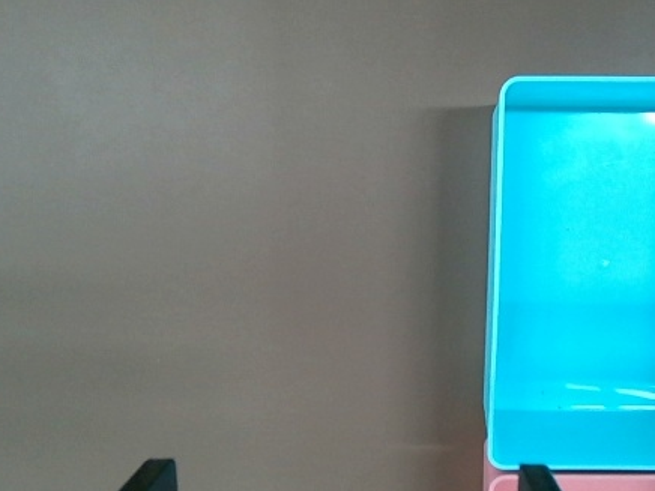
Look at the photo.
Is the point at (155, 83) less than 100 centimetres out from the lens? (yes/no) Yes.
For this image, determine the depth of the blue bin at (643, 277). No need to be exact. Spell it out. Fifty-two centimetres.
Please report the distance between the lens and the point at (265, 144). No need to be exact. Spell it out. Fifty-six centimetres.
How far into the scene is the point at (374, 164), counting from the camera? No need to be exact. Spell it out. Fifty-five centimetres.
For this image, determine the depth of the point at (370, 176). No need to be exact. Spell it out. Fifty-five centimetres.
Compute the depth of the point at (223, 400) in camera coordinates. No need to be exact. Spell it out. Sixty centimetres.
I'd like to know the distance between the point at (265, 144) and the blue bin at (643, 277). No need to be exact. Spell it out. Thirty-eight centimetres.
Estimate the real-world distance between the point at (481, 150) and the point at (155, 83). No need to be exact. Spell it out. Thirty-one centimetres.
